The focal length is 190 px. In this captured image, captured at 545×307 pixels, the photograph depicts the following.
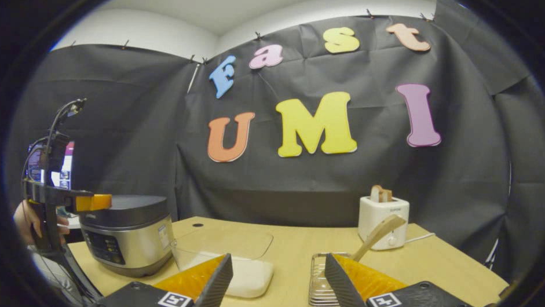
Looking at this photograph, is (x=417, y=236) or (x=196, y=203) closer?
(x=417, y=236)

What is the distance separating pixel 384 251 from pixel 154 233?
613 mm

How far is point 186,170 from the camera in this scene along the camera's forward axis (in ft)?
3.995

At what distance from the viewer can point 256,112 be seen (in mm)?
1031

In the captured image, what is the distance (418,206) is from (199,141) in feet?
4.192

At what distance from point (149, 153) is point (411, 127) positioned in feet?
4.742

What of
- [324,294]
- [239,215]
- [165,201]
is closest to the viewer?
[324,294]

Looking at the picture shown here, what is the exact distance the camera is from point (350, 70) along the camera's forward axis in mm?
810

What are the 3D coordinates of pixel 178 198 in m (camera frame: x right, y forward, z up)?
(-0.664, 1.192, -0.333)

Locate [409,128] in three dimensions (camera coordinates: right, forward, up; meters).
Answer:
(0.547, 0.627, 0.146)

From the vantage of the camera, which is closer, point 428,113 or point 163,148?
point 428,113

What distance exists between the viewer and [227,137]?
109.5cm

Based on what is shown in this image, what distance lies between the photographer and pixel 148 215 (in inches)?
12.61

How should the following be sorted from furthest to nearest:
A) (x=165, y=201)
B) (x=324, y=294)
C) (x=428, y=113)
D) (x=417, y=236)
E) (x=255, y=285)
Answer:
(x=428, y=113)
(x=417, y=236)
(x=165, y=201)
(x=255, y=285)
(x=324, y=294)

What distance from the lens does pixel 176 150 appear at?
1.284 m

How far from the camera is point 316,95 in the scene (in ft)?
2.852

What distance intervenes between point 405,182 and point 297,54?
950mm

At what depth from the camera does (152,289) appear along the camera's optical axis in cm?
5.6

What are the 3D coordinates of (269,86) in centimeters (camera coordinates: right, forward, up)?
(-1.7, 103.1, 44.0)

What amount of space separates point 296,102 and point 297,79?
0.556 ft

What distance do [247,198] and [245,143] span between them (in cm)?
33.4

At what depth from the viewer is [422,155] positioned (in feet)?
1.958

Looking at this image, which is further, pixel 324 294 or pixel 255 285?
pixel 255 285
